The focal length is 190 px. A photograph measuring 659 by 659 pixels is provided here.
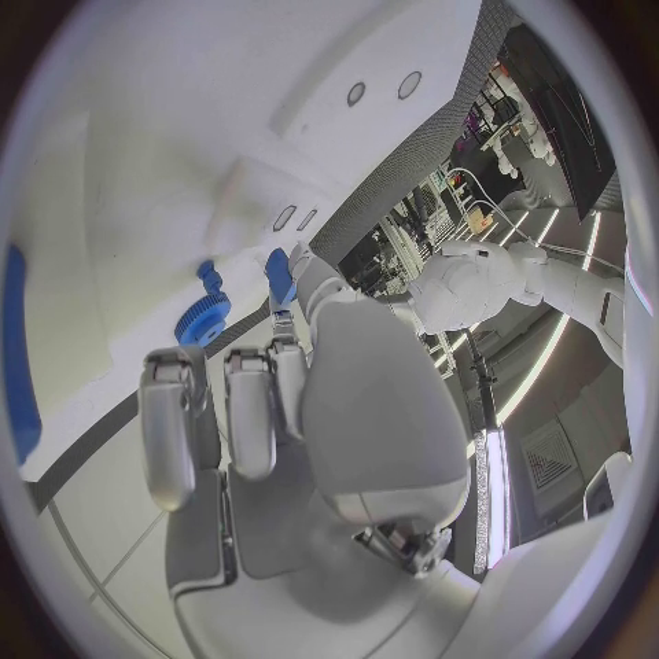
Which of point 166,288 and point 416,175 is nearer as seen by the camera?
point 166,288

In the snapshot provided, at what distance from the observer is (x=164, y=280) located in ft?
0.30

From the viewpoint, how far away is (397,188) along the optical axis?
0.36m

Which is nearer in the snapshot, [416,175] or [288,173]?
[288,173]

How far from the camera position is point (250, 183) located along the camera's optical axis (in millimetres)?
90

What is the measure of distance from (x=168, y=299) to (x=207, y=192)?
76 millimetres

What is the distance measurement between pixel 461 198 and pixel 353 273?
2896 millimetres

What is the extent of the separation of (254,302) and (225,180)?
23.5cm

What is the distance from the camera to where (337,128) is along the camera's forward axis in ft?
0.30

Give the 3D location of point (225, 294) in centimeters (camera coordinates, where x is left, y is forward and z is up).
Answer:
(10.3, 17.9, 2.9)

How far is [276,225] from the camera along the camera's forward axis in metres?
0.15

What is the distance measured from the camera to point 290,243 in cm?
20.4

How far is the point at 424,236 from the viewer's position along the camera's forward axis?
24.87 inches

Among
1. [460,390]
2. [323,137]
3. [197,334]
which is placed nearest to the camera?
[323,137]

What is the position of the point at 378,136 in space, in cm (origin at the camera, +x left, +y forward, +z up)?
(-4.8, 12.5, 13.5)

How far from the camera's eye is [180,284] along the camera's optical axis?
0.11m

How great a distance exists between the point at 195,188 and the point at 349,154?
0.12m

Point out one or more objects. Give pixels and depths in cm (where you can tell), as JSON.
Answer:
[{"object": "small blue peg", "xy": [280, 272]}, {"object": "blue gear", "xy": [203, 316], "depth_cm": 15.4}]
